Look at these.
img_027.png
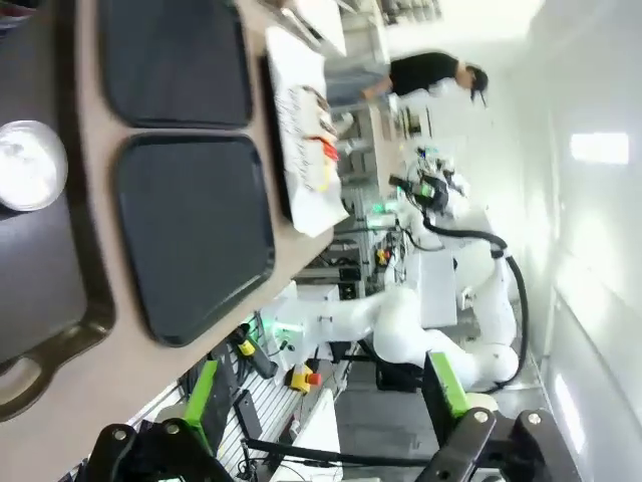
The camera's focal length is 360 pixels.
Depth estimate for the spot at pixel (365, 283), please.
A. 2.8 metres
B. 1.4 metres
A.

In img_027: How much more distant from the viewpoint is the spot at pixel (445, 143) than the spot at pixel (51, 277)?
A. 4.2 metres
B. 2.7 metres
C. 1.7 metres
A.

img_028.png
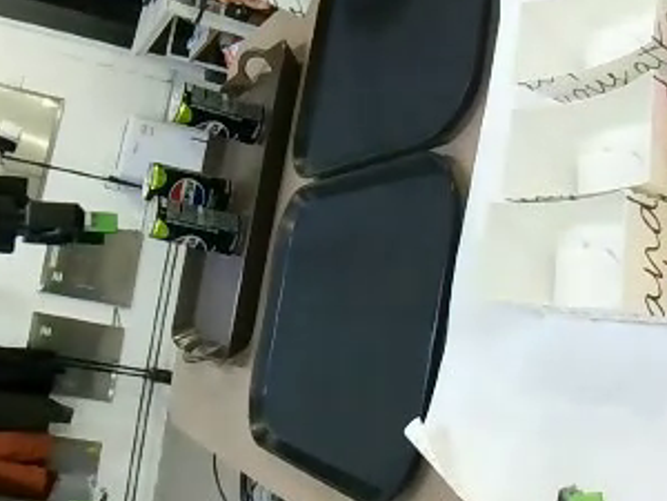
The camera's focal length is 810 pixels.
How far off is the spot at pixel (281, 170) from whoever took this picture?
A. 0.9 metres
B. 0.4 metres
A.

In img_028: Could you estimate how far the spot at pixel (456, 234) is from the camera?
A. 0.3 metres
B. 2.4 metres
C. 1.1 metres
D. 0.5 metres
D.

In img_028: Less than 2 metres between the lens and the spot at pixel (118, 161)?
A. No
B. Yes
A.

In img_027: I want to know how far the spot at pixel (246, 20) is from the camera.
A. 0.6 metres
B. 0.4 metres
A.

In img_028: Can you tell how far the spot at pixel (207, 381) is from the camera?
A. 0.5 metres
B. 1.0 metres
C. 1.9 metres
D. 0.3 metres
B.

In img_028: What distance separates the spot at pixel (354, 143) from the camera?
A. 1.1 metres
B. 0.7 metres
B.

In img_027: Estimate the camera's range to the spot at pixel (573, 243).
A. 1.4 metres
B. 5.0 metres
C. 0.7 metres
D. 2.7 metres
D.

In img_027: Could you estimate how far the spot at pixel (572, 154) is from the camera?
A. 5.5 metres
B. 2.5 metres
B.

